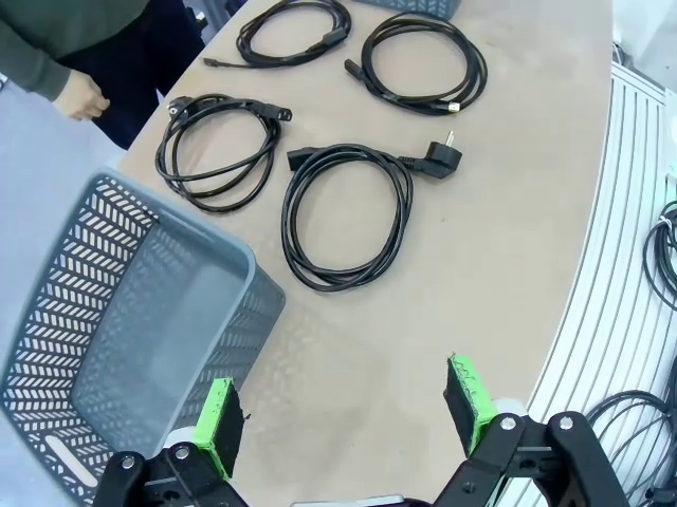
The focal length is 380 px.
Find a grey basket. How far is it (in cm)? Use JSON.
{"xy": [151, 305], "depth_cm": 41.5}
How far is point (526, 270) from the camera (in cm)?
37.4
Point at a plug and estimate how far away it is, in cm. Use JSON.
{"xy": [440, 163], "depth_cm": 39.1}
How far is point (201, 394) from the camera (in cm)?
28.7
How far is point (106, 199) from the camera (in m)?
0.355
